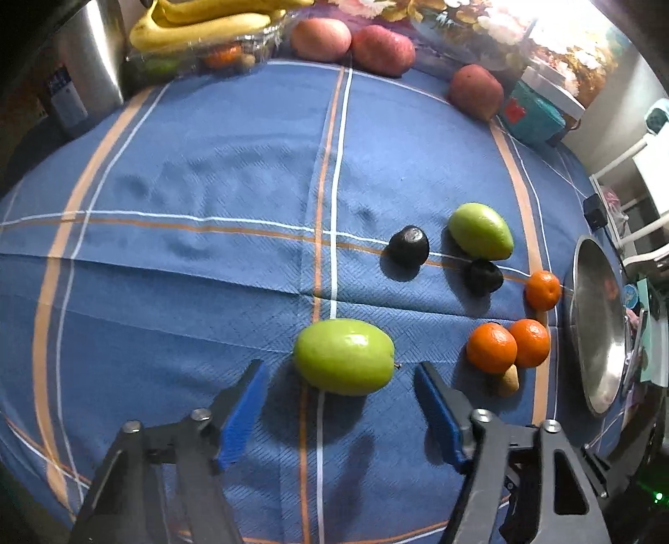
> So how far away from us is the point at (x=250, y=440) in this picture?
About 12.1 centimetres.
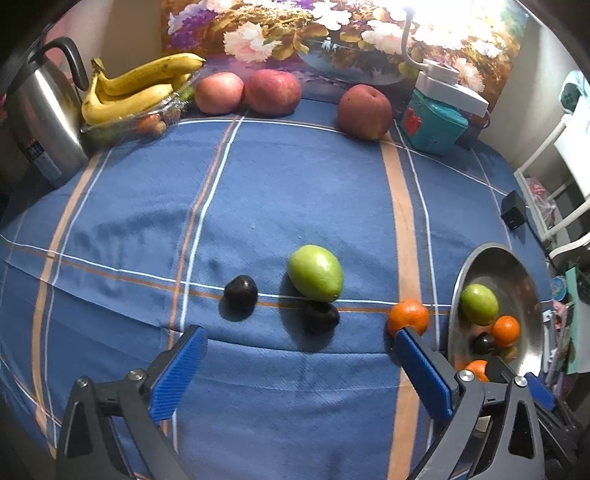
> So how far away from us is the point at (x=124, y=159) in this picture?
About 22.0 centimetres.
